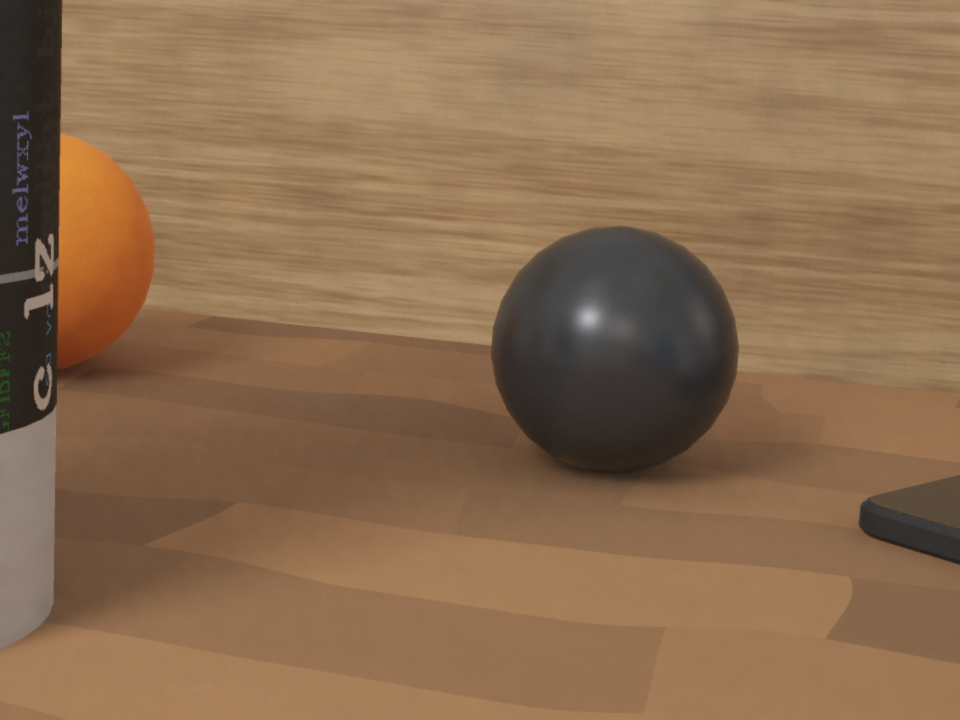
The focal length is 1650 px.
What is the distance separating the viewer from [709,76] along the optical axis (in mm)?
721

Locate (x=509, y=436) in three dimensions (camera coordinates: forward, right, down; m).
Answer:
(0.483, 0.009, 0.022)

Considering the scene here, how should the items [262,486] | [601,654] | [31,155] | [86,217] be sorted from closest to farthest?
1. [31,155]
2. [601,654]
3. [262,486]
4. [86,217]

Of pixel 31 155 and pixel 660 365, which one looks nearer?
pixel 31 155

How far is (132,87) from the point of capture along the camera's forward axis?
78.7cm

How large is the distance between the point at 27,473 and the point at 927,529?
0.686 ft

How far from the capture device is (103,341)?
0.517 meters

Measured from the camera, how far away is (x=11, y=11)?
27.7 centimetres

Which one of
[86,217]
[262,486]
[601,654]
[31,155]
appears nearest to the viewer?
[31,155]

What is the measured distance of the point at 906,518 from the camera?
0.394 m

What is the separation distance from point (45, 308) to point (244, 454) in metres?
0.149

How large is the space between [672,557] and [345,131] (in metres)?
0.431

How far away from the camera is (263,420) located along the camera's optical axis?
48.3cm

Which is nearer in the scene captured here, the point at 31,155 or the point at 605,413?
the point at 31,155

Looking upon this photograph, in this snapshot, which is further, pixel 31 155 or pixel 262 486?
pixel 262 486

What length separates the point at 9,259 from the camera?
28.5cm

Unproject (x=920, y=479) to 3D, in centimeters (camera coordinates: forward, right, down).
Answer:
(46.3, 12.4, 3.4)

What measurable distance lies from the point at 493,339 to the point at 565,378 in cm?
3.2

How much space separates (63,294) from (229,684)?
0.767 feet

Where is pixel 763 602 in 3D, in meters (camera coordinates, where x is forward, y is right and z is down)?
(0.349, 0.060, 0.051)

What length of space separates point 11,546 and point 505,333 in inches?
6.61

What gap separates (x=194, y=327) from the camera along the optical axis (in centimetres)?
62.4

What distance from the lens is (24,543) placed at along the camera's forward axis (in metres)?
0.300
